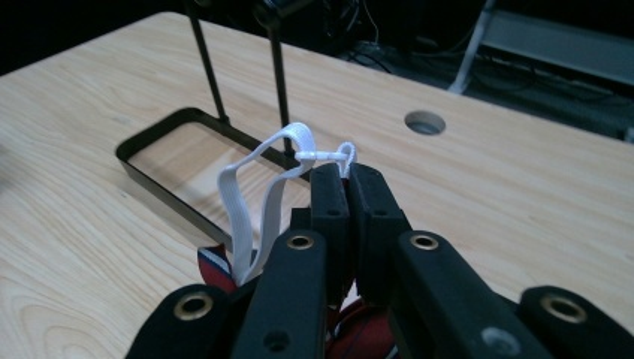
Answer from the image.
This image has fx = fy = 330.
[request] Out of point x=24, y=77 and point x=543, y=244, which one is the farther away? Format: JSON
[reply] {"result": "point x=24, y=77"}
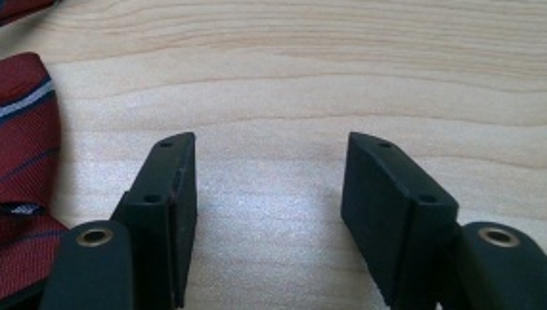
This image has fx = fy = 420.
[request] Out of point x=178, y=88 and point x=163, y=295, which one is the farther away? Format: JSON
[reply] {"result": "point x=178, y=88"}
